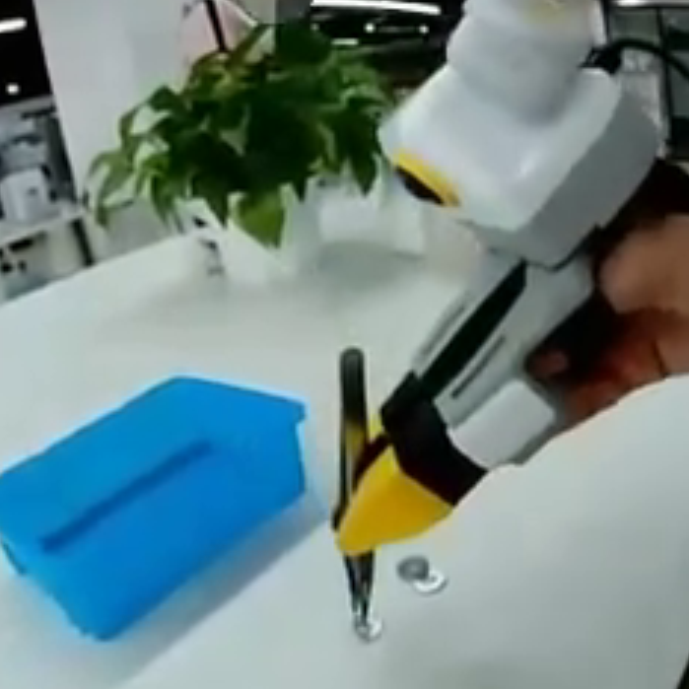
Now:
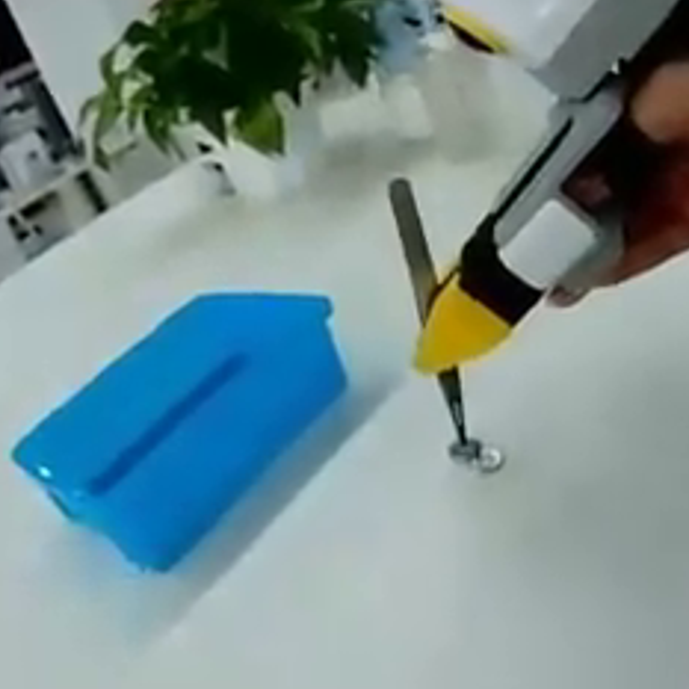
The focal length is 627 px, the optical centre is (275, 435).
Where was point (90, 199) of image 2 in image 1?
[79, 248]
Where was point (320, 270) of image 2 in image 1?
[297, 371]
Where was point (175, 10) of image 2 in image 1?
[203, 83]
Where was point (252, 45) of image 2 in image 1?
[269, 134]
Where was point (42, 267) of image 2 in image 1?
[23, 308]
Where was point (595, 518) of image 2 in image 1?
[527, 652]
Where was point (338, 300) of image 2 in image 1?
[311, 406]
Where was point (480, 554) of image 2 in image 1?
[413, 672]
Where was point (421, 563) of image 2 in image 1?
[355, 672]
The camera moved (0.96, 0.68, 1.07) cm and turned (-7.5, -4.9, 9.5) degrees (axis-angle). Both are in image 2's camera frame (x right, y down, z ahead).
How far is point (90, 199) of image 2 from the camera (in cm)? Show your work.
In image 1: (79, 248)
Lens distortion: too large to triangulate
Depth ≈ 375.4 cm
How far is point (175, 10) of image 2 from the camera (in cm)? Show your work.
In image 1: (203, 83)
Lens distortion: too large to triangulate
Depth ≈ 60.4 cm
